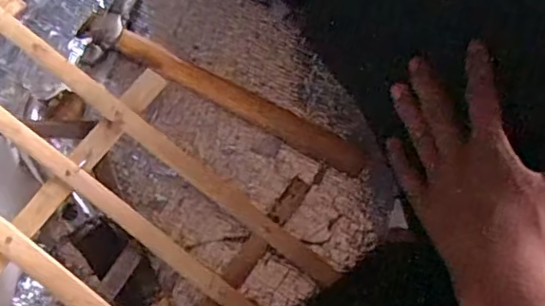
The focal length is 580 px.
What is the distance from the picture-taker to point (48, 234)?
18.79 inches

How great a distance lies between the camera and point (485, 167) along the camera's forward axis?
1.302 feet

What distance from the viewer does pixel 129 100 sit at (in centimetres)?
48.7

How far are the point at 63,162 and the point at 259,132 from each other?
0.170 metres

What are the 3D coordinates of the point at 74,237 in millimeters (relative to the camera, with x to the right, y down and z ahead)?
(-160, 68, 458)

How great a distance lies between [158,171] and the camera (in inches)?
19.75

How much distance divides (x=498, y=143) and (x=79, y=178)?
0.308 m

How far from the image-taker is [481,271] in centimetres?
37.1

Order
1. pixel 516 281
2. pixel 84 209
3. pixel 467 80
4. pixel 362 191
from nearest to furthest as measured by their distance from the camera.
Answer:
pixel 516 281 < pixel 467 80 < pixel 84 209 < pixel 362 191

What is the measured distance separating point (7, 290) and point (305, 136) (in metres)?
0.278

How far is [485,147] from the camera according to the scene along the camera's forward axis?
0.401m

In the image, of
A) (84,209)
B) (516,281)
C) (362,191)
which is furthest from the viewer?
(362,191)

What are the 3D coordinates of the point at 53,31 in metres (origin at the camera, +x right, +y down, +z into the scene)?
(-0.203, -0.113, 0.519)

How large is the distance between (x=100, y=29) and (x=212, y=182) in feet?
0.560

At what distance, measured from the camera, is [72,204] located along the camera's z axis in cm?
46.9

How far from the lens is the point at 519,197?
0.382m

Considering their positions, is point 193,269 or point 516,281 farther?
point 193,269

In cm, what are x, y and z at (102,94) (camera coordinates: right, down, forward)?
(-14.2, -4.9, 47.1)

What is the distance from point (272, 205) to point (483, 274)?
0.598 feet

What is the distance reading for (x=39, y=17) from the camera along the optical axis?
1.723 ft

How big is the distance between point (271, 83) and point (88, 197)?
19.3cm

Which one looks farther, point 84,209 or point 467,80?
point 84,209

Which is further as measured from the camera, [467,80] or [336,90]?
[336,90]
